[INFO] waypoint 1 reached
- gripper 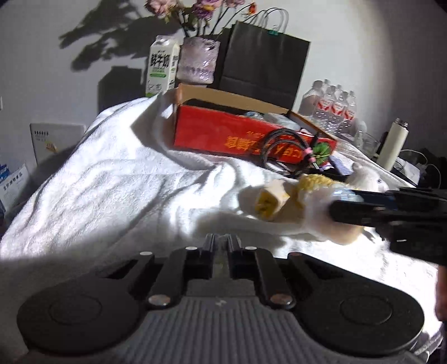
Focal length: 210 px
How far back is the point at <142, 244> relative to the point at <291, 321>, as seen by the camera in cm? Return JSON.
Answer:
{"value_cm": 12.8}
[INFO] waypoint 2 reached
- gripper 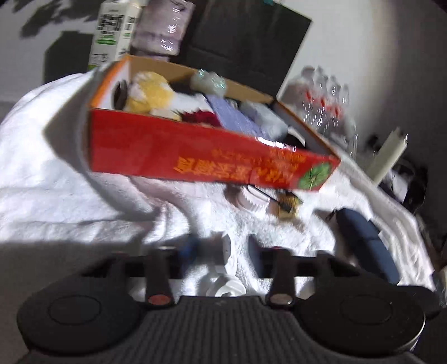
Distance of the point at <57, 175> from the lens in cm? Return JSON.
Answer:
{"value_cm": 16.7}
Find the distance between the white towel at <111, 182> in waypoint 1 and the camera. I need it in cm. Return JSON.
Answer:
{"value_cm": 25.0}
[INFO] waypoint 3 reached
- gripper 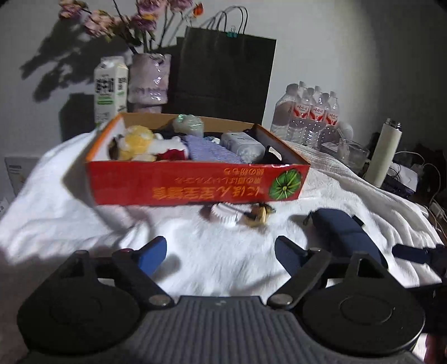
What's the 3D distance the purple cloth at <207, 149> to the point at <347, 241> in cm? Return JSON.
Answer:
{"value_cm": 26.5}
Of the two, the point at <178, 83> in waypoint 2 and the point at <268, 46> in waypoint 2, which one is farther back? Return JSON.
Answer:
{"value": "point at <268, 46> in waypoint 2"}
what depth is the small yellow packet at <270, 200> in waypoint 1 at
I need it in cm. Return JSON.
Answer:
{"value_cm": 24.1}
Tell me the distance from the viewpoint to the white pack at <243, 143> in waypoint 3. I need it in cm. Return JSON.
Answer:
{"value_cm": 39.6}
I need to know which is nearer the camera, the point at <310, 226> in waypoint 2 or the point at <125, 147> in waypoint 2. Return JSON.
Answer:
{"value": "point at <125, 147> in waypoint 2"}
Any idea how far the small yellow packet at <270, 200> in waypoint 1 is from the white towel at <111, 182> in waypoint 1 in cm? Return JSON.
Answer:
{"value_cm": 20.3}
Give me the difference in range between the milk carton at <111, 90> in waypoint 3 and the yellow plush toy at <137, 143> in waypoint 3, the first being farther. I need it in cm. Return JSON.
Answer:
{"value_cm": 14.1}
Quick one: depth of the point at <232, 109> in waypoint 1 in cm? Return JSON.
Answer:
{"value_cm": 51.2}
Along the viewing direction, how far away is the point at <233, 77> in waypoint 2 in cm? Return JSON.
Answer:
{"value_cm": 46.4}
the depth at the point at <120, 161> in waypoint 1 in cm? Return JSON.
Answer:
{"value_cm": 29.4}
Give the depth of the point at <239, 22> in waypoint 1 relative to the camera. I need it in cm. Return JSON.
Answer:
{"value_cm": 48.9}
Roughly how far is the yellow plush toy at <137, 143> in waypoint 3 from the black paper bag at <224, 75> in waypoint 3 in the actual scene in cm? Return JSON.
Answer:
{"value_cm": 33.9}
